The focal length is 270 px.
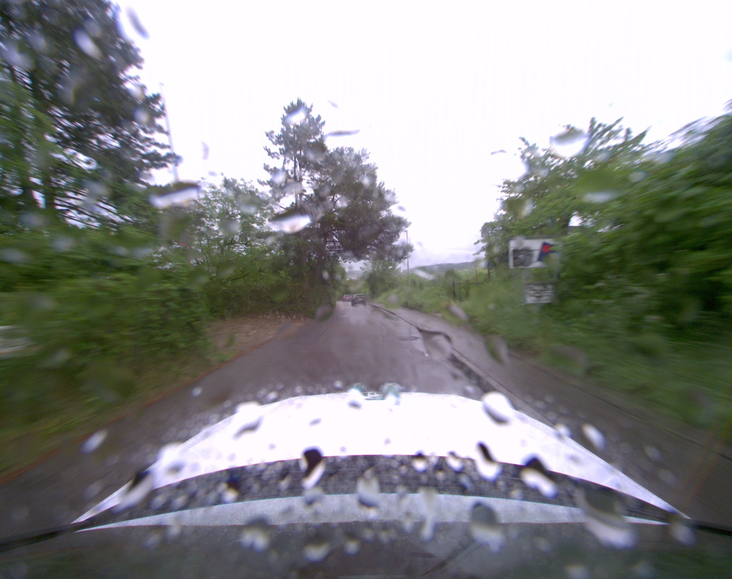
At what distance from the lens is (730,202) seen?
3.28m

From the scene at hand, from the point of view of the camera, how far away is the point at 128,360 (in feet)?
13.3

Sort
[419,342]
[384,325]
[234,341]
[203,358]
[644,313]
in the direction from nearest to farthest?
[644,313]
[203,358]
[419,342]
[234,341]
[384,325]

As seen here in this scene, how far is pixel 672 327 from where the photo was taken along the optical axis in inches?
155

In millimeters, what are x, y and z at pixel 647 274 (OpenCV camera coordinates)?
(3840, -180, 3811)

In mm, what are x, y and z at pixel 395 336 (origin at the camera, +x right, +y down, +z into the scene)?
(796, 1579, 8955)

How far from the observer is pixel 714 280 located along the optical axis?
314cm

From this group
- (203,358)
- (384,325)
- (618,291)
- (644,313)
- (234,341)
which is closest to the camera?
(644,313)

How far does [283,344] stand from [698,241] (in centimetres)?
860

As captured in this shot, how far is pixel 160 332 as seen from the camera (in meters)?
4.62

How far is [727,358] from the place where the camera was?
118 inches

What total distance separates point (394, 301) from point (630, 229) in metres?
24.4

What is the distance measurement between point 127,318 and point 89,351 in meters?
0.60

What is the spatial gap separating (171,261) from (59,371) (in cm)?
278

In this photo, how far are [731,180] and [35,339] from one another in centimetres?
999

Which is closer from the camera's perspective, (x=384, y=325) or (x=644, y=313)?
(x=644, y=313)

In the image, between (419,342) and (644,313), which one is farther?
(419,342)

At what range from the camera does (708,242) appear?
3.60 meters

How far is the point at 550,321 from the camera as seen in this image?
6195 millimetres

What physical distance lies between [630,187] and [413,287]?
25.9 metres

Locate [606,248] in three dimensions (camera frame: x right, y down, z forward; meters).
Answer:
(4.48, -0.73, 5.21)

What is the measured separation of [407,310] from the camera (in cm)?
1968
